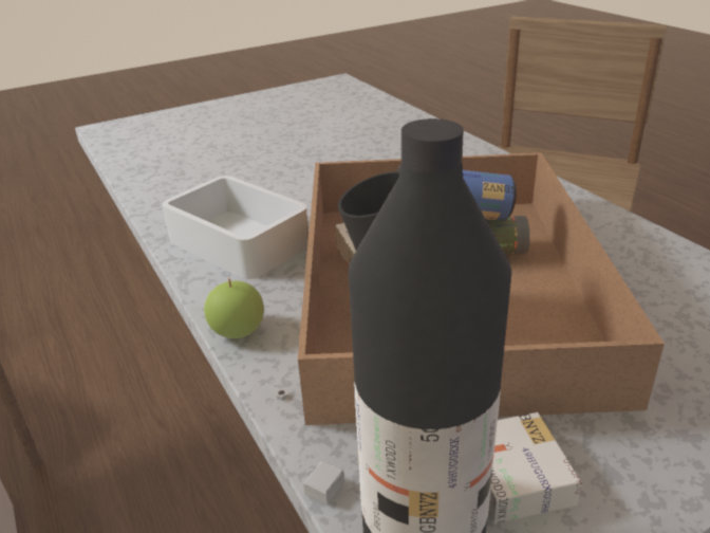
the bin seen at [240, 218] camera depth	91.1 cm
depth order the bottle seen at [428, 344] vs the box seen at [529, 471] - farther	The box
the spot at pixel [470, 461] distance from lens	38.7 cm
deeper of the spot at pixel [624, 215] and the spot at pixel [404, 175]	The spot at pixel [624, 215]
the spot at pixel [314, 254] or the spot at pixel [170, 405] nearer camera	The spot at pixel [314, 254]
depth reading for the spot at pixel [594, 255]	67.9 cm
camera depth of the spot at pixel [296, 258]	82.1 cm
